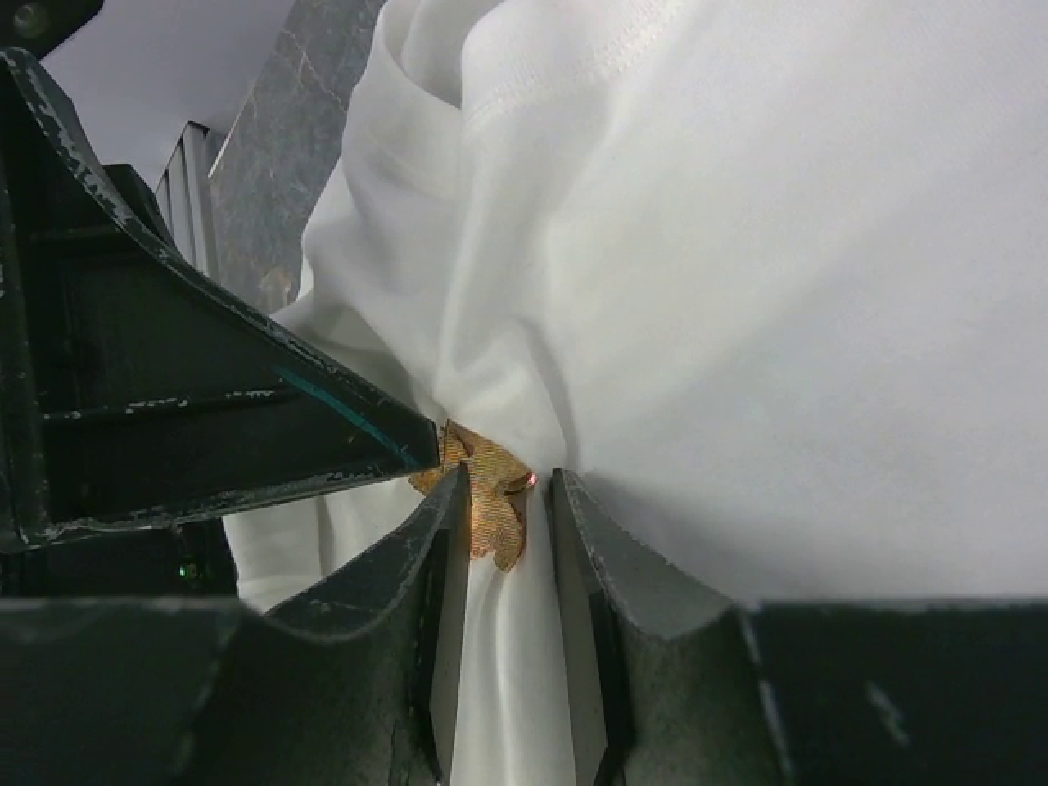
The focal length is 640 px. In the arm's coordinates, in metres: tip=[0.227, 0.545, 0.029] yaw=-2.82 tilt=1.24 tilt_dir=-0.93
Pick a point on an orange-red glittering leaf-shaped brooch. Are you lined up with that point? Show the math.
Orange-red glittering leaf-shaped brooch: at (500, 482)
Where the gripper would land, going straight down: (535, 486)
Error right in the picture ≈ -0.009 m
Error up in the picture ≈ 0.001 m
Picture right, in the arm's axes = (cos(yaw), sin(yaw)) = (cos(-2.82), sin(-2.82)) = (-0.949, -0.316)
Picture up, in the arm's axes = (-sin(yaw), cos(yaw)) = (0.316, -0.949)
Move = error right · picture right + error up · picture up = -0.009 · (-0.949, -0.316) + 0.001 · (0.316, -0.949) = (0.009, 0.002) m
Goal = tip + move = (0.227, 0.545) + (0.009, 0.002) = (0.236, 0.547) m
Length of the move = √(0.009² + 0.002²) = 0.009 m
Lined up (within 0.02 m)? 0.009 < 0.02, so yes
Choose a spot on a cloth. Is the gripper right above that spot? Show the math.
Cloth: at (708, 252)
Where the gripper would land, going straight down: (535, 486)
Error right in the picture ≈ 0.048 m
Error up in the picture ≈ 0.045 m
Picture right, in the arm's axes = (cos(yaw), sin(yaw)) = (cos(-2.82), sin(-2.82)) = (-0.949, -0.316)
Picture up, in the arm's axes = (-sin(yaw), cos(yaw)) = (0.316, -0.949)
Move = error right · picture right + error up · picture up = 0.048 · (-0.949, -0.316) + 0.045 · (0.316, -0.949) = (-0.031, -0.058) m
Goal = tip + move = (0.227, 0.545) + (-0.031, -0.058) = (0.196, 0.487) m
Length of the move = √((-0.031)² + (-0.058)²) = 0.066 m
Lined up (within 0.02 m)? 0.066 ≥ 0.02, so no
